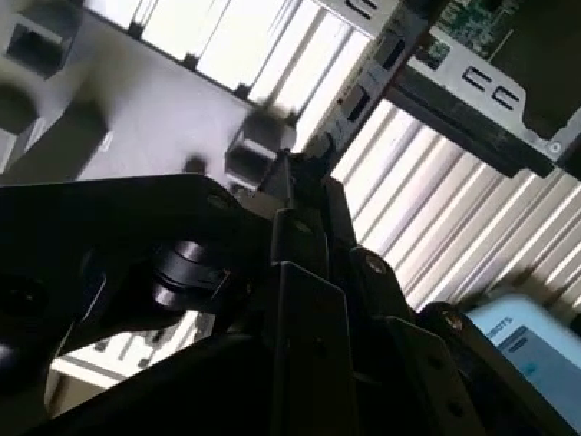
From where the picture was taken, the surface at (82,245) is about 8.2 centimeters away.
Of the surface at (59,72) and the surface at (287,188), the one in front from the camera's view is the surface at (287,188).
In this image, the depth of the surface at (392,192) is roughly 42.6 centimeters.
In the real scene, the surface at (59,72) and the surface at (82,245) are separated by 32.2 centimeters, point to point.
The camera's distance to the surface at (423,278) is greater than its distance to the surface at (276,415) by 39.6 centimeters.
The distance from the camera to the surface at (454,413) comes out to 8.2 centimeters.
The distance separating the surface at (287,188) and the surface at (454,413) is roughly 7.4 centimeters.
